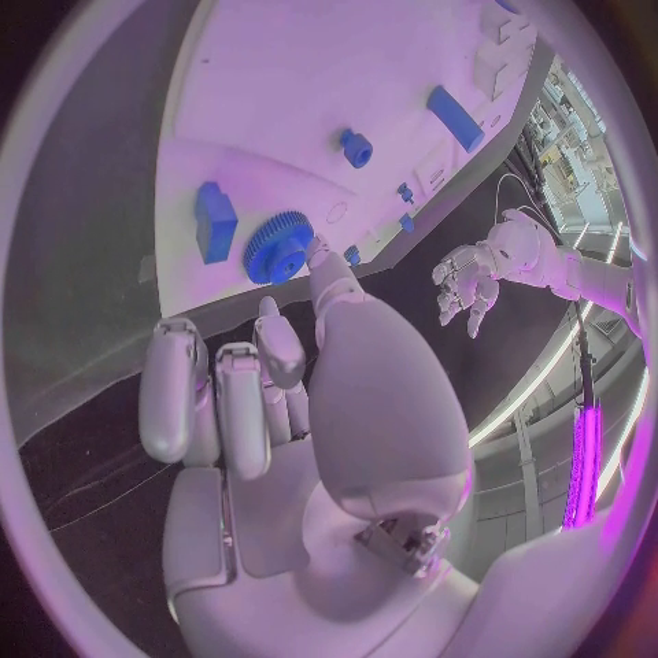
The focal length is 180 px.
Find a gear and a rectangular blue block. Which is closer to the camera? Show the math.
Gear: pixel (280, 247), depth ~ 12.3 cm
Rectangular blue block: pixel (213, 221), depth ~ 6.0 cm
Comparison: 6.0 < 12.3
Closer: rectangular blue block
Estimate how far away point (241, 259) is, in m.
0.129
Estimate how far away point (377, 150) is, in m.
0.099
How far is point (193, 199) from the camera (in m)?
0.068
